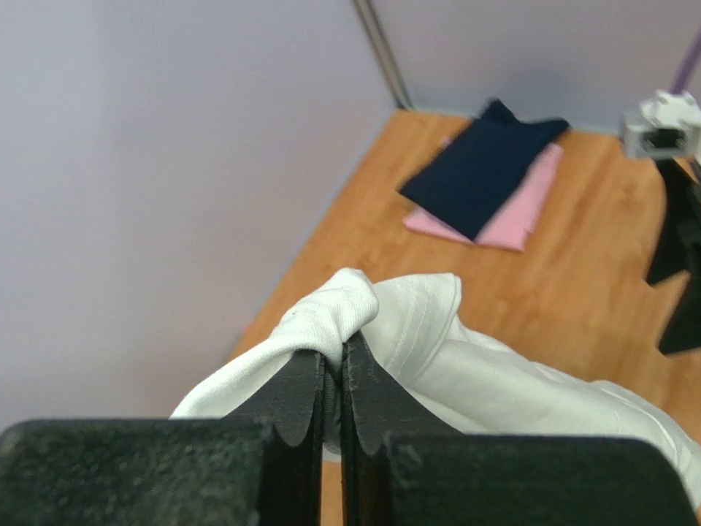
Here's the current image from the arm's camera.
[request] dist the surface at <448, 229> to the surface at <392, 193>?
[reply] 16.2 cm
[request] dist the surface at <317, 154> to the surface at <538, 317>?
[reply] 49.4 cm
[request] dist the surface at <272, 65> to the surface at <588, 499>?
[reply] 83.2 cm
